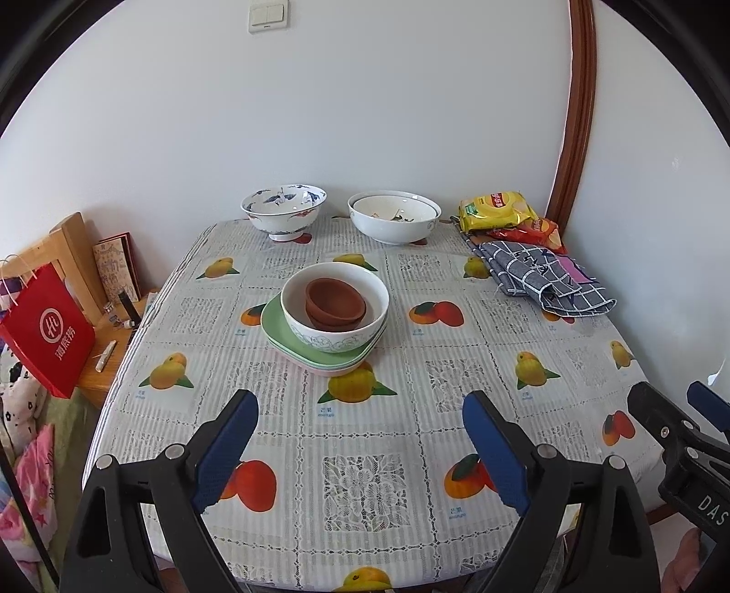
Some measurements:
Query: If I'm looking through this camera, how far away is the grey checked cloth, in cm? Answer in JSON.
Result: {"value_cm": 47.3}
Query: How far should the jaws open to grab the white patterned bowl near (368,285), in cm? Answer in JSON.
Result: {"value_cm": 11.9}
